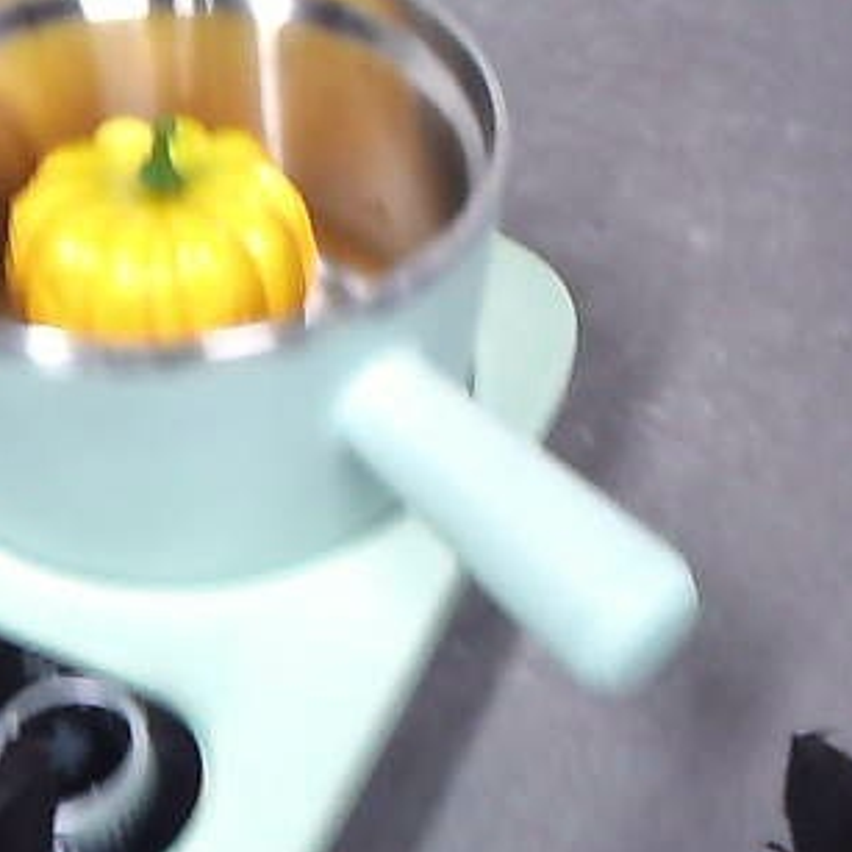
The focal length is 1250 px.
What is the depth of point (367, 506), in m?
0.31
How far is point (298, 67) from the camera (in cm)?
33.8
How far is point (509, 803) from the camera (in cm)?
33.7
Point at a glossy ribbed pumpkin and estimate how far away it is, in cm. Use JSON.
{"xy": [159, 231], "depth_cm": 31.3}
